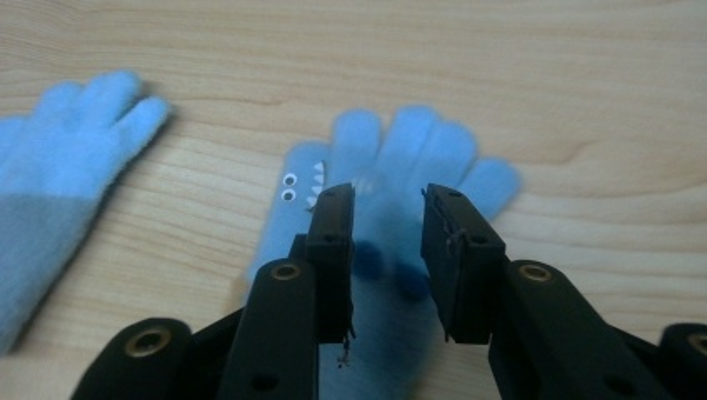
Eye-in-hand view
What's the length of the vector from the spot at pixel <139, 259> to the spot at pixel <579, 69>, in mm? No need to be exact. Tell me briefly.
About 208 millimeters.
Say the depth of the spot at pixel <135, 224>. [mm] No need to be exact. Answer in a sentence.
The spot at pixel <135, 224> sits about 150 millimeters away.
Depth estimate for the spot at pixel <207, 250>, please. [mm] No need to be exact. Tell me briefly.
Estimated at 142 millimeters.
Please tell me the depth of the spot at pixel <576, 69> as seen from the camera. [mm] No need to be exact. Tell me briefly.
Looks like 166 millimeters.
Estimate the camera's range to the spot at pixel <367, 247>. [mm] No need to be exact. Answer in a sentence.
It's 111 millimeters away.
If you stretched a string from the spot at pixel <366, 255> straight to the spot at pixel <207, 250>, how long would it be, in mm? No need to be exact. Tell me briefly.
About 69 millimeters.
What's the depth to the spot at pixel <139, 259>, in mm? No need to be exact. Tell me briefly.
Roughly 143 millimeters from the viewpoint.
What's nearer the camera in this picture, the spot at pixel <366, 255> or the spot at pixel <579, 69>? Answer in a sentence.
The spot at pixel <366, 255> is closer.
